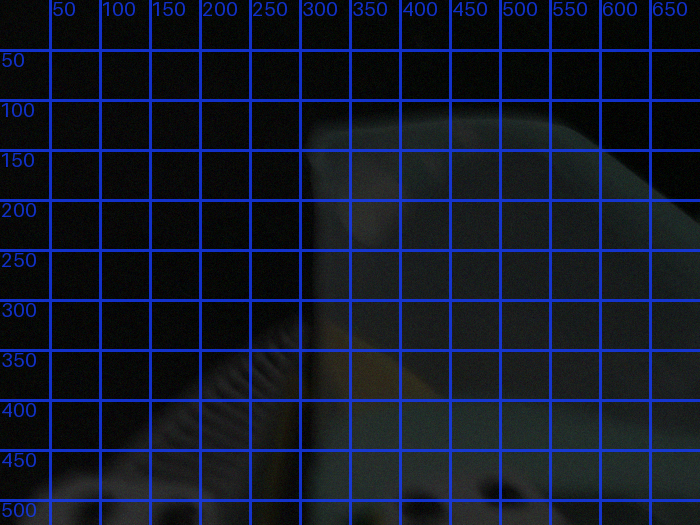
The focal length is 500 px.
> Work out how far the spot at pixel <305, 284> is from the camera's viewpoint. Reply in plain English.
Somewhere near 242 millimetres.
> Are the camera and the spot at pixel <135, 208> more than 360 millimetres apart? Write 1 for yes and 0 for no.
0
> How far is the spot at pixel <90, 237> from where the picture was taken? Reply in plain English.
About 252 millimetres.
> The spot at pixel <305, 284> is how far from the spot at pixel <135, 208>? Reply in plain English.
approx 95 millimetres
